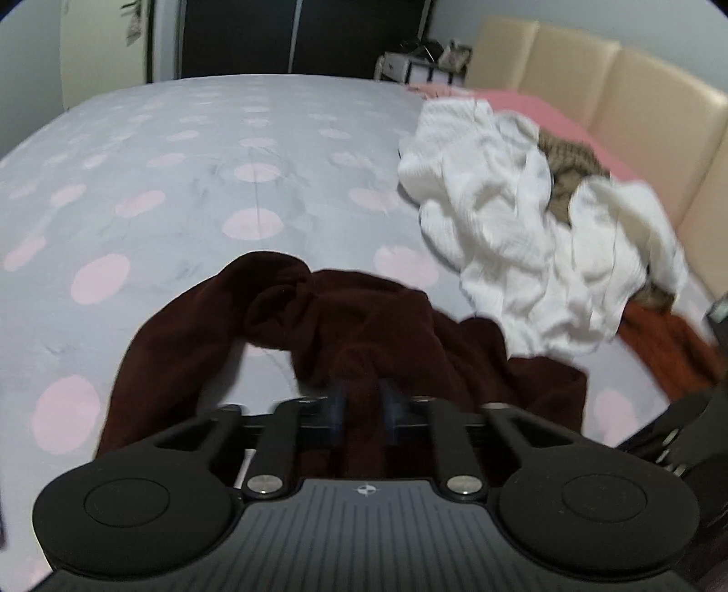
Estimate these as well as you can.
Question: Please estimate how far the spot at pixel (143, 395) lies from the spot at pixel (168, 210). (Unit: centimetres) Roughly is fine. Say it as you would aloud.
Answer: Twenty-eight centimetres

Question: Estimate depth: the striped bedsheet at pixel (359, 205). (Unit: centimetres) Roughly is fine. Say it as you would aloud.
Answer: Not in frame

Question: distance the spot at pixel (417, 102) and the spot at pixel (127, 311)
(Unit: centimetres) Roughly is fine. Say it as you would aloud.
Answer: One hundred twenty-one centimetres

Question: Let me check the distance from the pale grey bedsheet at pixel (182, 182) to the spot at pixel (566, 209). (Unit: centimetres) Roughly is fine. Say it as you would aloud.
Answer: Fifty-five centimetres

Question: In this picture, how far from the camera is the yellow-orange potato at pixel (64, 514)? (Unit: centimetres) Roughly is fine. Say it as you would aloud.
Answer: Can't see any yellow-orange potato

